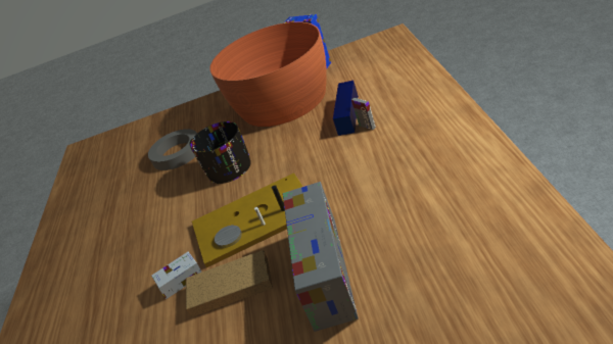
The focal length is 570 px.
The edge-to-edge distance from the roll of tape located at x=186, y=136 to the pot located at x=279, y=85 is 3.7 in.
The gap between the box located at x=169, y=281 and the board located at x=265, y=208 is 0.4 in.
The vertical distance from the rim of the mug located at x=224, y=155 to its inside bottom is 3.0 in.
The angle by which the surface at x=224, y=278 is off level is 0 degrees.
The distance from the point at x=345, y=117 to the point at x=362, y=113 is 1.2 in.
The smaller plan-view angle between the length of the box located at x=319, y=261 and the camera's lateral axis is 83 degrees.
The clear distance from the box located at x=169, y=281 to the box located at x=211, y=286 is 0.2 in.
